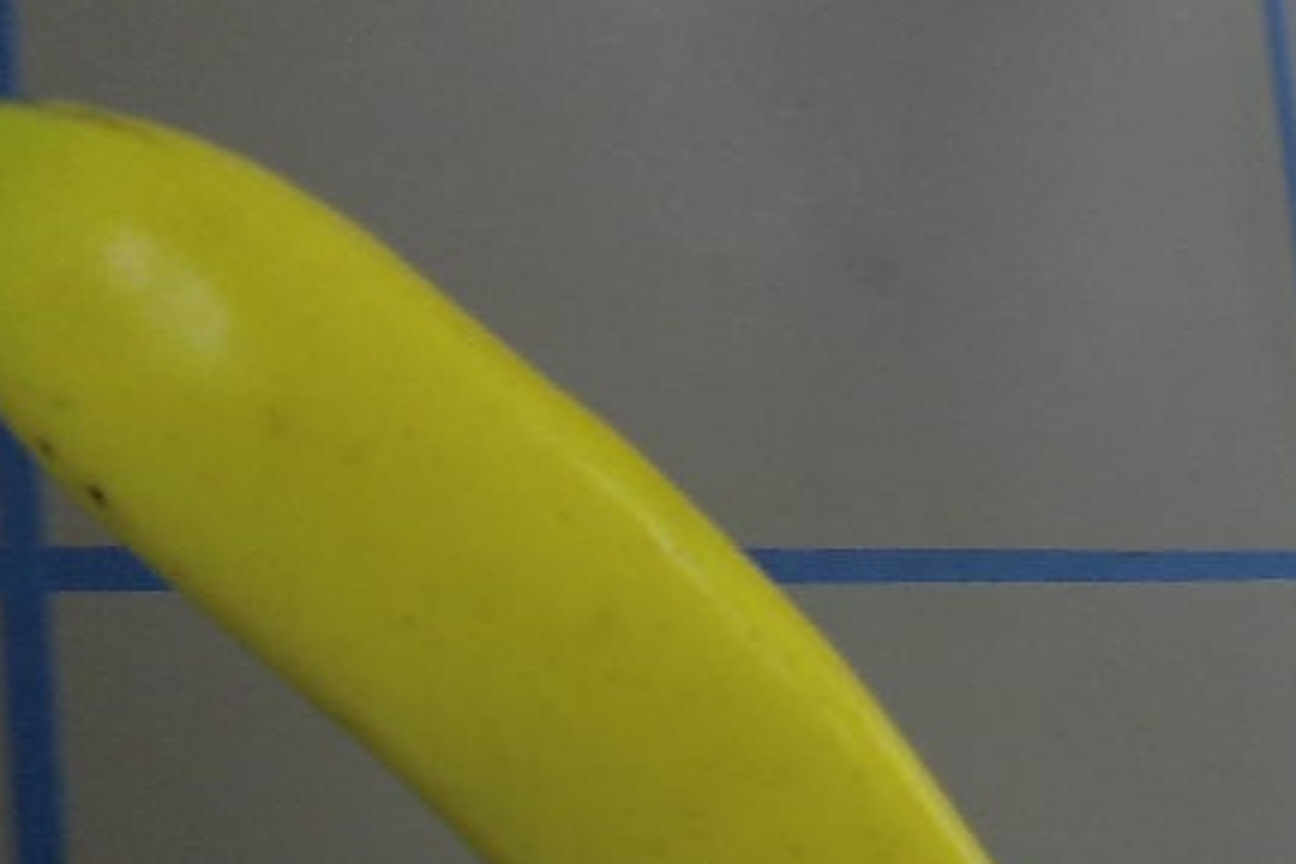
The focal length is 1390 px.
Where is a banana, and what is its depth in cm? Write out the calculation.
Location: (268, 406)
Edges: (439, 809), (743, 555)
Span in the image = √((743 - 439)² + (809 - 555)²) = 396 px
Actual span ≈ 3.5 cm
Distance from the camera = focal length × actual span / span in the image = 1390 × 3.5 / 396 = 12.3 cm
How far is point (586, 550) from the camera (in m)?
0.12
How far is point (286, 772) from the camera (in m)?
0.32
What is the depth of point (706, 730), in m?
0.12
